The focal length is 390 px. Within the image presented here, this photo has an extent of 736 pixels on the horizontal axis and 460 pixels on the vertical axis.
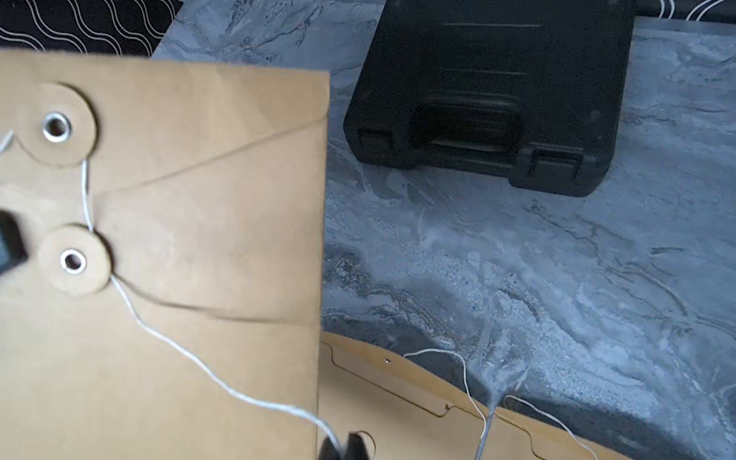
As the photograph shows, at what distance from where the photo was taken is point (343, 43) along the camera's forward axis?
51.3cm

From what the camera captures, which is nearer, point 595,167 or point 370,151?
point 595,167

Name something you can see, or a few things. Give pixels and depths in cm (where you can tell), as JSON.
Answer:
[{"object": "string", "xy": [194, 358]}, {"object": "disc", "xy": [74, 262], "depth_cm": 12.5}]

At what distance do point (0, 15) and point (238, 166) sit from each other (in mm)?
617

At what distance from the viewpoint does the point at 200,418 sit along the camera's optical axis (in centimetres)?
13.9

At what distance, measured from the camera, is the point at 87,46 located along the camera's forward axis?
58.4cm

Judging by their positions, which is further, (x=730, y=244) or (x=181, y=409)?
(x=730, y=244)

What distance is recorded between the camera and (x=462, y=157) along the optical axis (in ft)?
1.207

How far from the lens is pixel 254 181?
12.6cm

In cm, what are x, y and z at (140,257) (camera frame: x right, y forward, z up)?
(-7.8, 12.7, -0.9)

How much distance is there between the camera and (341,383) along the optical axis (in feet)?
1.156

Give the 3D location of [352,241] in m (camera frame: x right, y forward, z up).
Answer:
(-0.018, 0.406, -0.011)

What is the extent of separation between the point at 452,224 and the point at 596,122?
141 mm

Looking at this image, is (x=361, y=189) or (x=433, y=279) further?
(x=361, y=189)

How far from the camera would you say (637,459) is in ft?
0.952

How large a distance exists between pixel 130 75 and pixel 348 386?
11.73 inches

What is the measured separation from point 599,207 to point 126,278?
0.375 metres

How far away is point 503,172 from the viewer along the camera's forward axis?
0.359 meters
